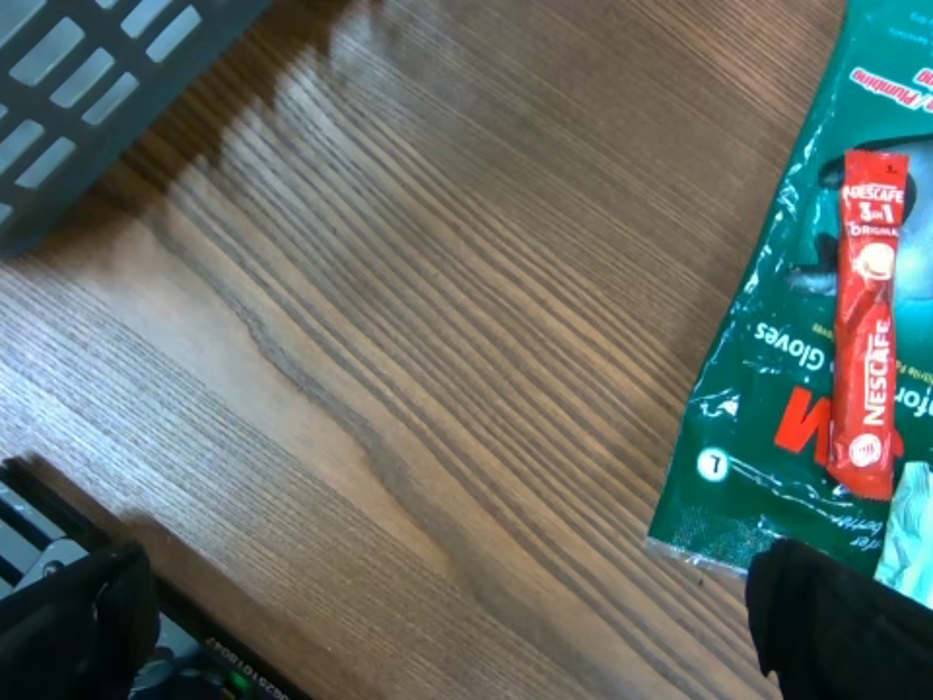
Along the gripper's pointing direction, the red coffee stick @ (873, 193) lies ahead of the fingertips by 21 centimeters.
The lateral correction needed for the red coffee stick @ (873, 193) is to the right.
